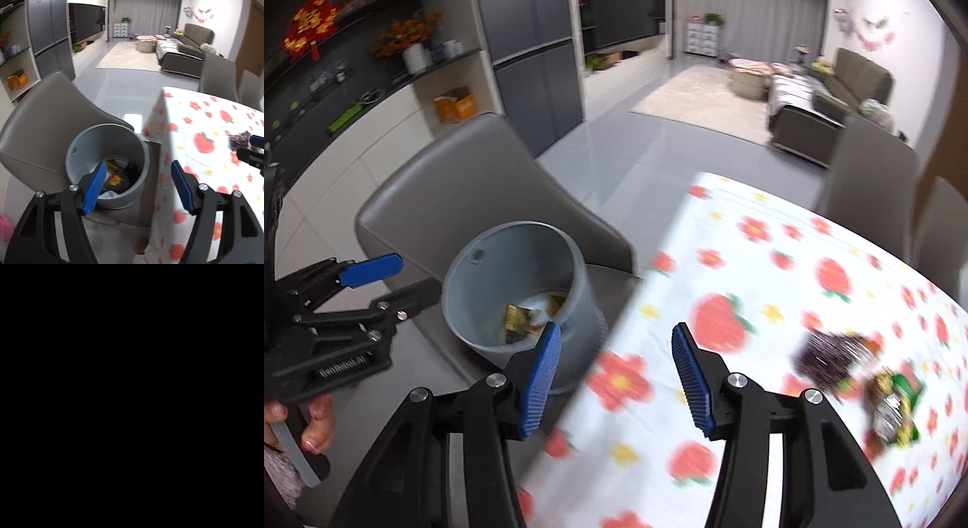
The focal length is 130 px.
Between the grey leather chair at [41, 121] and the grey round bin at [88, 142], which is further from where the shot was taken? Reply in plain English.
That's the grey round bin.
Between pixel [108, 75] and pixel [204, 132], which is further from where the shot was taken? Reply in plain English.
That's pixel [108, 75].
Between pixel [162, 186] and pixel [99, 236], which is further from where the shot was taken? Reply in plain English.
That's pixel [99, 236].
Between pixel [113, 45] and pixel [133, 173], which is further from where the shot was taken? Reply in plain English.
That's pixel [113, 45].
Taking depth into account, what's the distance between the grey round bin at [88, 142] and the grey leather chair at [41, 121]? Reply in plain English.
It comes to 17.2 cm.
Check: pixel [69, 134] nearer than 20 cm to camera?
no
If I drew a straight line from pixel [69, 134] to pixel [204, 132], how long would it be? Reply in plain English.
Straight line: 46.9 cm.
